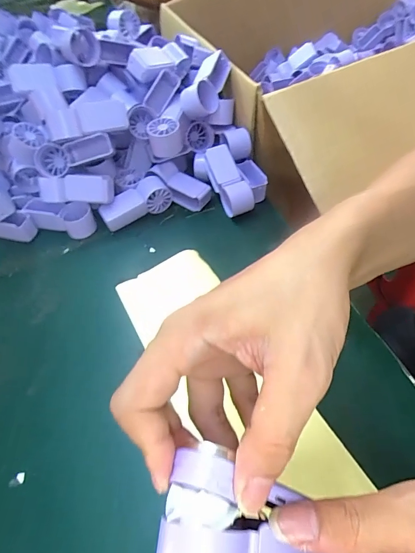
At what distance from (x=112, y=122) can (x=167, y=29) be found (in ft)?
1.565

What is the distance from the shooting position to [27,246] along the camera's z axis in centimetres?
46.7

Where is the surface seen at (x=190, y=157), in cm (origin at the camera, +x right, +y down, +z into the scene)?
(-2.5, -17.6, 52.9)

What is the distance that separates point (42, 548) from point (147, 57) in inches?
21.23

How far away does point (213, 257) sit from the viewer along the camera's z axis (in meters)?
0.434

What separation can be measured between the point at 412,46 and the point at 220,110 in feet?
0.810

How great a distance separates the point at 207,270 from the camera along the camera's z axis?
1.375 ft

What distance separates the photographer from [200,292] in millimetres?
403

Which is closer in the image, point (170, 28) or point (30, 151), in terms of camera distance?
point (30, 151)

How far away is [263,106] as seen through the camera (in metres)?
0.435

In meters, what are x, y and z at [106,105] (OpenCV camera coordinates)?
(-0.124, -0.209, 0.435)

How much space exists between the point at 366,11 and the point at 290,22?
269 millimetres

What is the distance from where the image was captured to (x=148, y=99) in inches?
17.49

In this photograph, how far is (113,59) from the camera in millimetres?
486

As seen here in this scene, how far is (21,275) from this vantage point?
435mm

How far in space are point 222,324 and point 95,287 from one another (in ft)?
0.949

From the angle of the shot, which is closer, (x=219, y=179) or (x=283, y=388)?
(x=283, y=388)

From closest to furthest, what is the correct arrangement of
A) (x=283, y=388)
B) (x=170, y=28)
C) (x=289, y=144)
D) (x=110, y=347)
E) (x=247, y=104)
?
(x=283, y=388), (x=110, y=347), (x=289, y=144), (x=247, y=104), (x=170, y=28)

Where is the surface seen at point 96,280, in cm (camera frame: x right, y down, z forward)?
(-13.1, 0.4, 42.2)

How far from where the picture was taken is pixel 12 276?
435 mm

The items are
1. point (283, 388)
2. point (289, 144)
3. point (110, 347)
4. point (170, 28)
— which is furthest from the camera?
point (170, 28)

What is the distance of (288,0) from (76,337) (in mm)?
941

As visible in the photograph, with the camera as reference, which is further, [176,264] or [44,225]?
[44,225]
